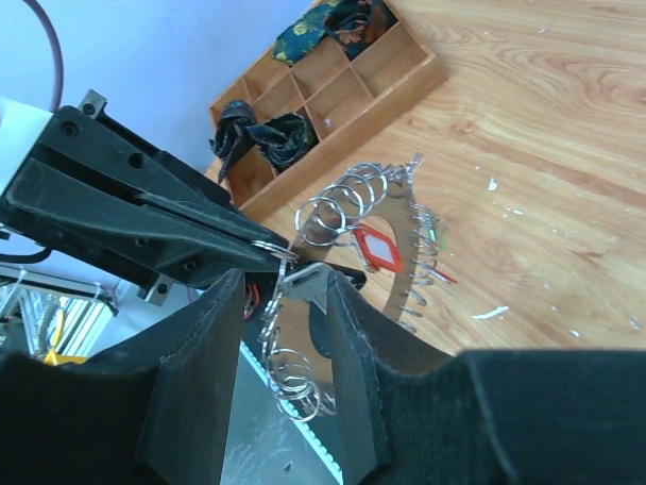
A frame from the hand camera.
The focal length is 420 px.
<question>In 3D, how far are the fingertips from the red tag (metres)?</question>
<answer>0.070</answer>
